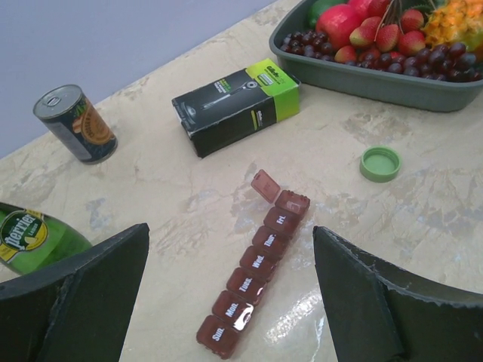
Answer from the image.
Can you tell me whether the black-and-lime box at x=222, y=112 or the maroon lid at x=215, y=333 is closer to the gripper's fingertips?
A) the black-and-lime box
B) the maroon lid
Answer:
B)
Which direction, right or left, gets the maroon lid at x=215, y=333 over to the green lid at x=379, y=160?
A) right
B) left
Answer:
A)
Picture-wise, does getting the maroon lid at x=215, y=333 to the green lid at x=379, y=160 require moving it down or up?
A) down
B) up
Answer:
B)
